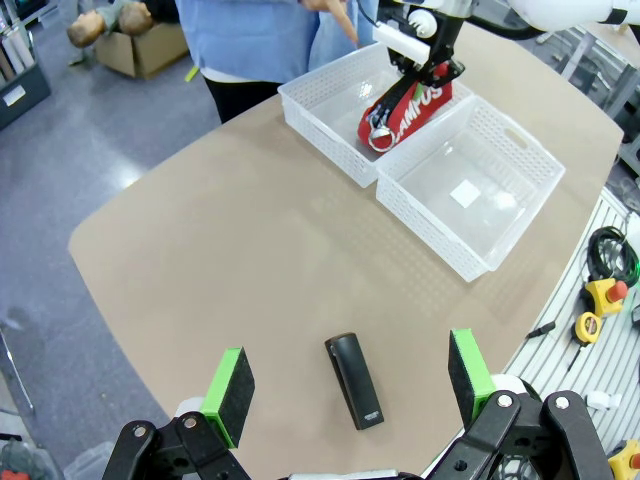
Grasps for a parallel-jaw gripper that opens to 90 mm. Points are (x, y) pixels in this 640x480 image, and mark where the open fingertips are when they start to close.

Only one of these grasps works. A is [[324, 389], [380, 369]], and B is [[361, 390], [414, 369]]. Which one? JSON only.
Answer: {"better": "A", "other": "finger_hits_object"}

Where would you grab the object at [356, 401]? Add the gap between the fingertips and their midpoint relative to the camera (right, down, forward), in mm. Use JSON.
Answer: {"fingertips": [[332, 387], [372, 373]], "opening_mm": 52, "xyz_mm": [39, 165, 421]}

